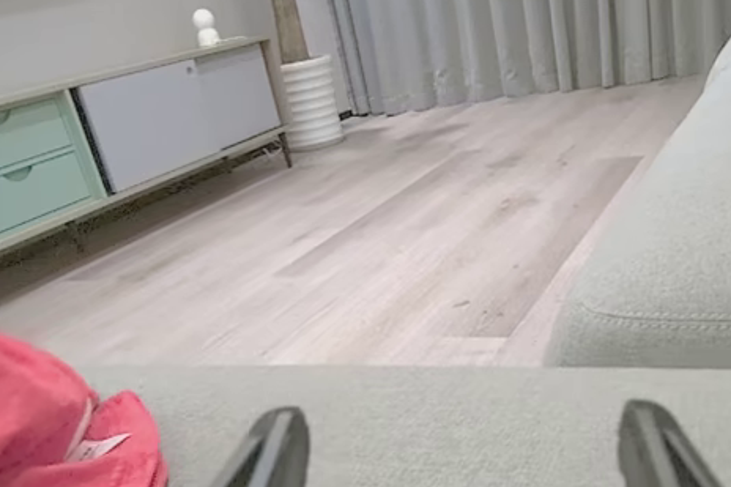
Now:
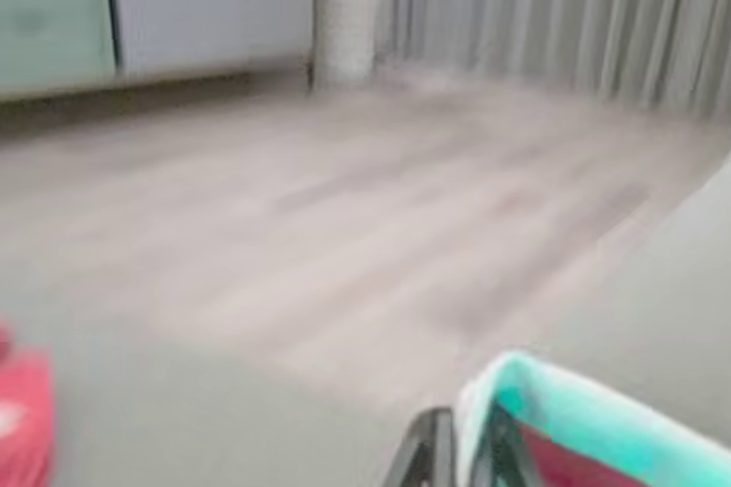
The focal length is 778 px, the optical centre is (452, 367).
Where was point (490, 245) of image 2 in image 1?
[499, 249]
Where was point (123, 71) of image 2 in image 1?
[115, 192]
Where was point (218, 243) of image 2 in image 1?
[245, 319]
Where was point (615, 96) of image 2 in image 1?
[577, 86]
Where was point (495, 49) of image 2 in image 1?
[451, 77]
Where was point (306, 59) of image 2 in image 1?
[277, 133]
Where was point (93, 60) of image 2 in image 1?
[85, 190]
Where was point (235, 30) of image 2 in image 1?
[206, 128]
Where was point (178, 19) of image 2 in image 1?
[151, 131]
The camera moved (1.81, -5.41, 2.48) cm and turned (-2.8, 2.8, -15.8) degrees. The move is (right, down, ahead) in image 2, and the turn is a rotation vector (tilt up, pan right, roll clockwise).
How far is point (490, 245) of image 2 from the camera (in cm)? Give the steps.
Same point in image 1: (499, 249)
Lens distortion: small
Corrected for the turn = (499, 249) rotated by (2.8, -2.8, 15.8) degrees = (497, 223)
Parallax in y = 223 − 245 = -22 px
Pixels from centre = 223 − 367 = -144 px
Depth = (focal length × move down − pixels from centre × move ahead) ÷ parallax = (778 × (-5.41) − (-144) × 2.48) ÷ (-22) = (-4208.98 − (-357.12)) ÷ (-22) = -3851.86 ÷ (-22) = 175.1 cm
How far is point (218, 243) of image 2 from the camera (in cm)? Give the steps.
Same point in image 1: (245, 319)
Lens distortion: small
Corrected for the turn = (245, 319) rotated by (2.8, -2.8, 15.8) degrees = (230, 219)
Parallax in y = 219 − 243 = -24 px
Pixels from centre = 219 − 367 = -148 px
Depth = (focal length × move down − pixels from centre × move ahead) ÷ parallax = (778 × (-5.41) − (-148) × 2.48) ÷ (-24) = (-4208.98 − (-367.04)) ÷ (-24) = -3841.94 ÷ (-24) = 160.1 cm
